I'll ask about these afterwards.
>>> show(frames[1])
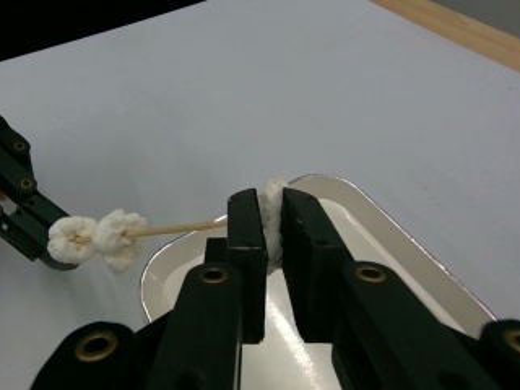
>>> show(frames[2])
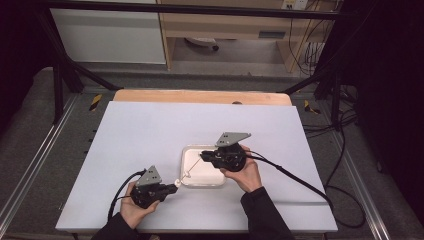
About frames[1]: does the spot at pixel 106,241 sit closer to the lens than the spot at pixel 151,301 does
Yes
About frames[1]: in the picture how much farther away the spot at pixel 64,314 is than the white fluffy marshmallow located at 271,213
~10.2 cm
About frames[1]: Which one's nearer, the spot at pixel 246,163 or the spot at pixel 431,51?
The spot at pixel 246,163
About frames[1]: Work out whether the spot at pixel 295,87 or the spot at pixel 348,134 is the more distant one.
The spot at pixel 295,87
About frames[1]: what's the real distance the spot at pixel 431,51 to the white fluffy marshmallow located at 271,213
~34.9 cm
